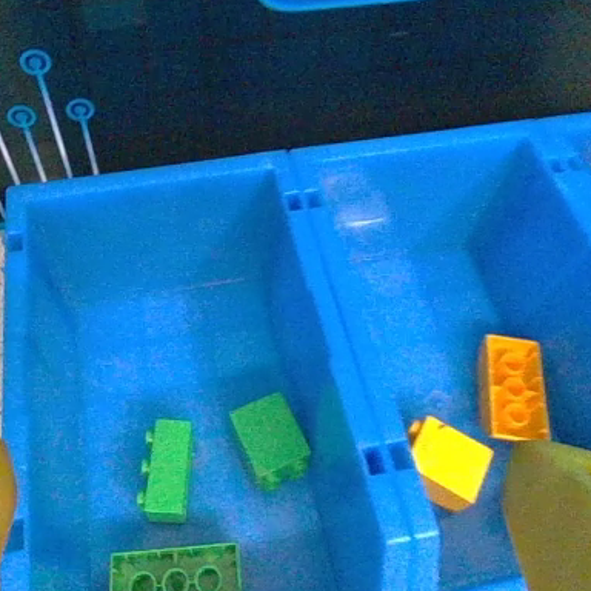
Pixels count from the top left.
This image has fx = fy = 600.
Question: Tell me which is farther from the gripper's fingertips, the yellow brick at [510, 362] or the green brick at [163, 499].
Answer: the yellow brick

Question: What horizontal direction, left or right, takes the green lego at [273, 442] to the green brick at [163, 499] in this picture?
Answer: left

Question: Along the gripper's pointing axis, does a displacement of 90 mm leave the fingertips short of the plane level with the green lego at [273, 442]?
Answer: yes

